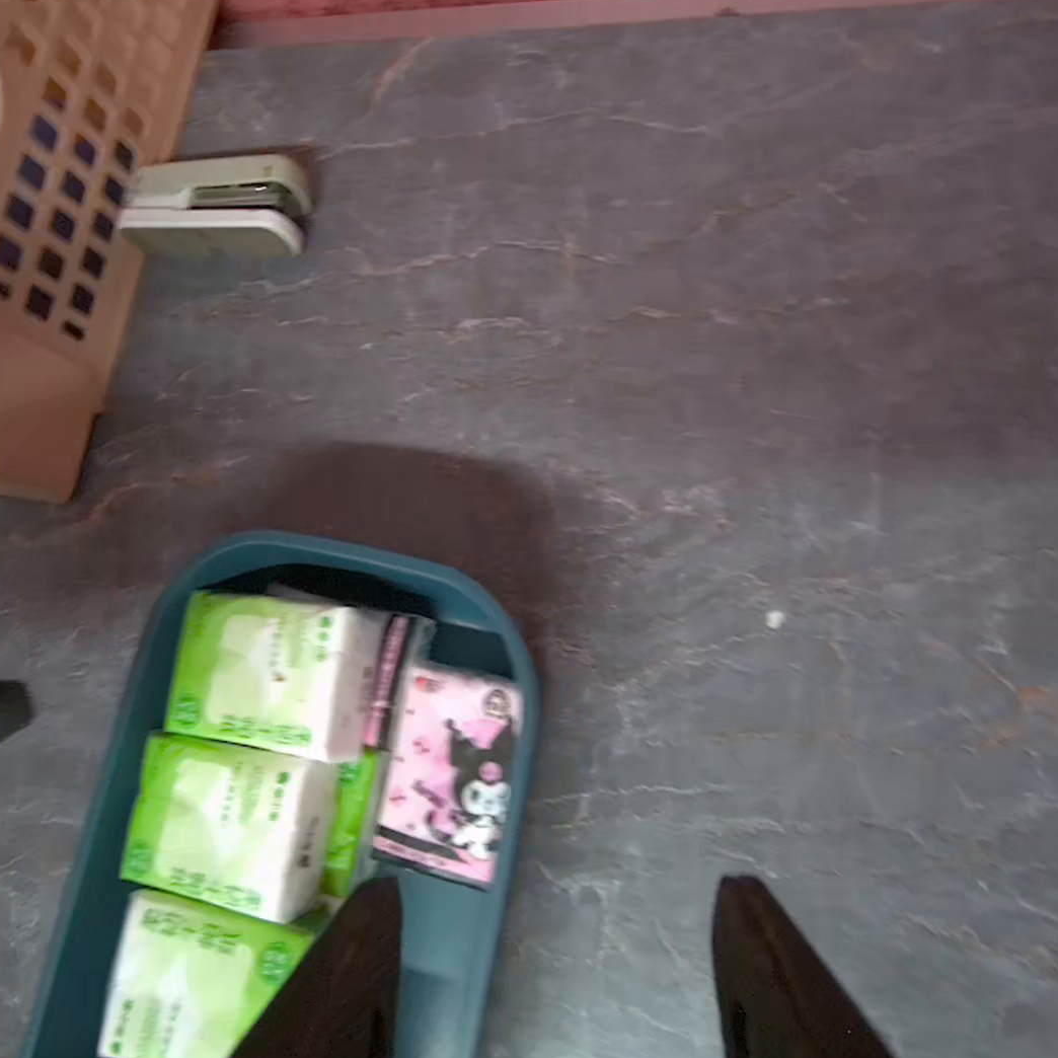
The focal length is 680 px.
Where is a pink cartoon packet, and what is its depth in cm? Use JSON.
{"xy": [461, 711], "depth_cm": 27.0}
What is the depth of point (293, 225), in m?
0.379
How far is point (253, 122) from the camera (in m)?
0.402
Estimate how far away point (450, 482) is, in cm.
32.6
